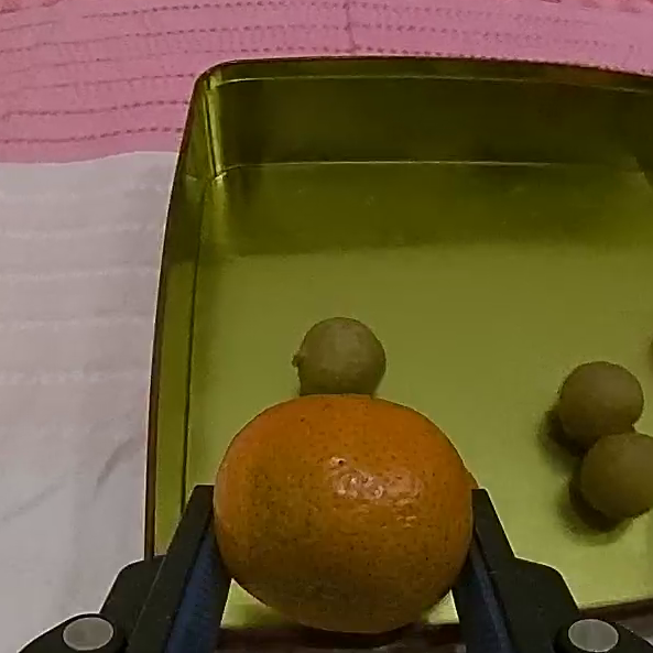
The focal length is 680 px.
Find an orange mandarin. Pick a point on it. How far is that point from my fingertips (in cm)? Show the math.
Where the fingertips would meet: at (335, 503), depth ~ 13.1 cm
Orange mandarin: at (343, 528), depth ~ 9.1 cm
Ahead = object depth - fingertip depth = 9.1 - 13.1 = -4.0 cm
Right of the fingertips ~ 0.1 cm
Down from the fingertips ~ -0.7 cm
Straight-line distance = sqrt(ahead**2 + right**2 + down**2) = sqrt((-4.0)**2 + 0.1**2 + (-0.7)**2) = 4.1 cm
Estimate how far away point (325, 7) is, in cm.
31.9
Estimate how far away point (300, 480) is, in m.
0.094
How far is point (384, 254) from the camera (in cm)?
23.0
